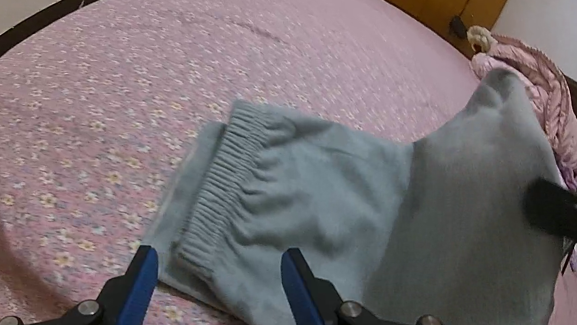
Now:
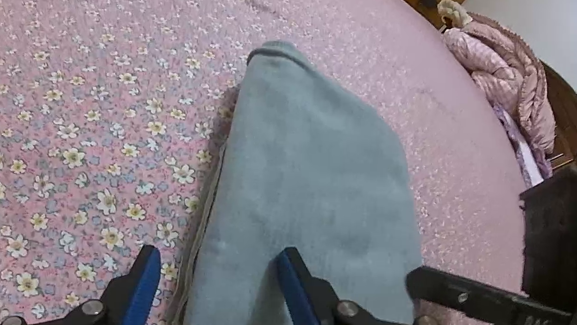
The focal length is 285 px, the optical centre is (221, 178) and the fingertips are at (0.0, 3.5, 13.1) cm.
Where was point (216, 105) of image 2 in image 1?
[207, 102]
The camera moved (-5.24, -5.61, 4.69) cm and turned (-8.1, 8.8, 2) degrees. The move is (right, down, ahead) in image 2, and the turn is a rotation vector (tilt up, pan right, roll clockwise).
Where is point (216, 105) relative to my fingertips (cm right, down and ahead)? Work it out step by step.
Same point in image 1: (207, 102)
Lens distortion: small
Without the rotation = (207, 102) rotated by (8.1, -8.8, -2) degrees = (157, 56)
Parallax in x = 157 - 216 = -59 px
Pixels from centre = 157 - 221 = -64 px
Depth = (focal length × move right - pixels from centre × move ahead) / parallax = (285 × (-5.24) - (-64) × 4.69) / (-59) = (-1493.4 - (-300.16)) / (-59) = -1193.24 / (-59) = 20.2 cm
Right of the camera = (x - centre x) × depth / focal length = (216 - 221) × 20.2 / 285 = -0.4 cm
Down from the camera = (y - centre y) × depth / focal length = (105 - 178) × 20.2 / 285 = -5.2 cm
Offset = (right, down, depth) - fingertips = (-0.4, -5.2, 20.2) - (0.0, 3.5, 13.1) = (-0.4, -8.7, 7.1) cm
Between the fingers? no
